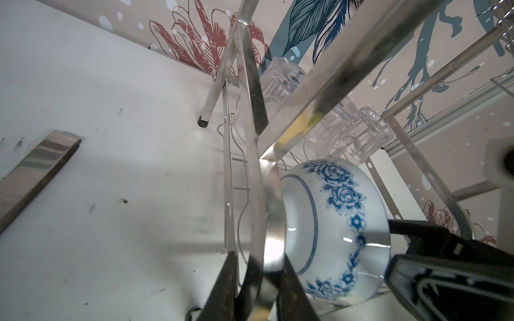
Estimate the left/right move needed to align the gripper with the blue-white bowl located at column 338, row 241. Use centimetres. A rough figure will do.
Probably 6 centimetres to the right.
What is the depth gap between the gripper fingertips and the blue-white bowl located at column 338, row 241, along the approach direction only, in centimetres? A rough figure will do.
2 centimetres forward.
